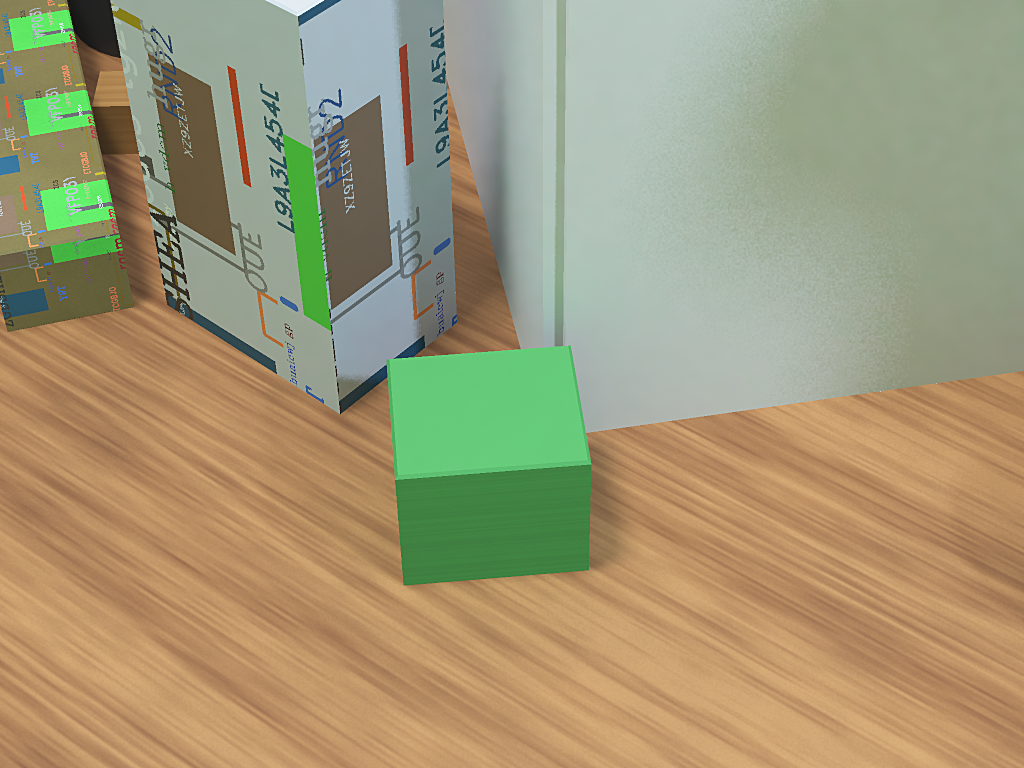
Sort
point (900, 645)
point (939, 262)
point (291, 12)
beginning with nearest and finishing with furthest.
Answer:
1. point (291, 12)
2. point (900, 645)
3. point (939, 262)

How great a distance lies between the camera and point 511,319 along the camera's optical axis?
0.690 metres

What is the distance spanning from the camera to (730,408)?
2.143 ft

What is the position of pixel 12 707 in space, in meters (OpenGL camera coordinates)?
(-0.149, -0.097, -0.570)

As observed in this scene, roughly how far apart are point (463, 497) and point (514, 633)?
47 millimetres

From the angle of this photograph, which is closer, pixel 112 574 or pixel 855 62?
pixel 855 62

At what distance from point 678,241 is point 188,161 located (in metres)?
0.165

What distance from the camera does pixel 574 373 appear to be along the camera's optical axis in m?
0.597

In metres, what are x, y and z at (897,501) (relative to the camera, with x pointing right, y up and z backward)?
(0.126, -0.038, -0.624)

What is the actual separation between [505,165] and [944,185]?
14.8 centimetres

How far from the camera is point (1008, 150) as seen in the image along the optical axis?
59.4 cm

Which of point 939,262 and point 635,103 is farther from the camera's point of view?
point 939,262

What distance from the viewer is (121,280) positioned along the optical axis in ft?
2.250

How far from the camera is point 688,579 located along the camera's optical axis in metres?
0.602

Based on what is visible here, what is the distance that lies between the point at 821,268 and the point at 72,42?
1.057ft

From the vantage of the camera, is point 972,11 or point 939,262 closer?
point 972,11

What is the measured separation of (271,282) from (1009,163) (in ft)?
0.794

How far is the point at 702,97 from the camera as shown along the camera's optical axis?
0.558 meters

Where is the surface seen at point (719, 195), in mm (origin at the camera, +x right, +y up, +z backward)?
(64, 58, -585)

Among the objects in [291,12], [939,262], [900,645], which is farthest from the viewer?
[939,262]

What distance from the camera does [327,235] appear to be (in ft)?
1.974

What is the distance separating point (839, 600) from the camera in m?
0.595

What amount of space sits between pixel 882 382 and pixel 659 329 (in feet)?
0.295
